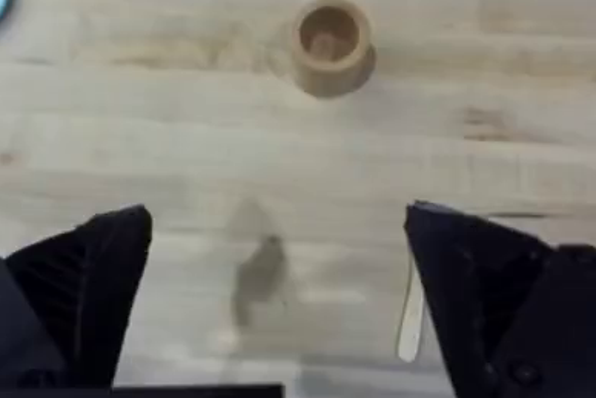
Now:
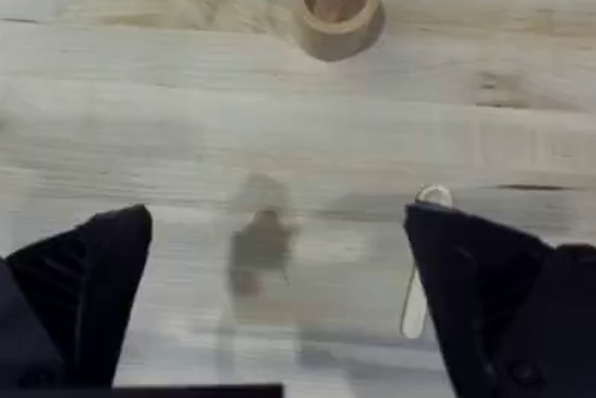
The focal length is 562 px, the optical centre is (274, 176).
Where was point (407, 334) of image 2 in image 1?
[403, 357]
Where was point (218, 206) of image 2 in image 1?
[222, 234]
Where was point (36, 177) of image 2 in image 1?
[45, 207]
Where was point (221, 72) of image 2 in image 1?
[224, 109]
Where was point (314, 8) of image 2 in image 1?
[310, 49]
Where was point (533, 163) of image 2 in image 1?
[519, 193]
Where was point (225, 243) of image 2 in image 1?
[228, 270]
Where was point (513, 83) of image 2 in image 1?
[497, 118]
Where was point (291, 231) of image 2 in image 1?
[292, 258]
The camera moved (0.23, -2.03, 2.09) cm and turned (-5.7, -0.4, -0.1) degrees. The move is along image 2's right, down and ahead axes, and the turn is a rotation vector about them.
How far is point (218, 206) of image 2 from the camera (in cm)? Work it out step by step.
In image 1: (222, 234)
Lens distortion: small
Corrected for the turn = (222, 234) rotated by (5.7, 0.4, 0.1) degrees = (226, 178)
Parallax in y = 178 − 206 = -28 px
Pixels from centre = 178 − 176 = 2 px
Depth = (focal length × move down − pixels from centre × move ahead) ÷ parallax = (562 × (-2.03) − 2 × 2.09) ÷ (-28) = (-1140.86 − 4.18) ÷ (-28) = -1145.04 ÷ (-28) = 40.9 cm
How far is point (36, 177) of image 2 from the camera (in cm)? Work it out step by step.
In image 1: (45, 207)
Lens distortion: small
Corrected for the turn = (45, 207) rotated by (5.7, 0.4, 0.1) degrees = (50, 151)
Parallax in y = 151 − 177 = -26 px
Pixels from centre = 151 − 176 = -25 px
Depth = (focal length × move down − pixels from centre × move ahead) ÷ parallax = (562 × (-2.03) − (-25) × 2.09) ÷ (-26) = (-1140.86 − (-52.25)) ÷ (-26) = -1088.61 ÷ (-26) = 41.9 cm
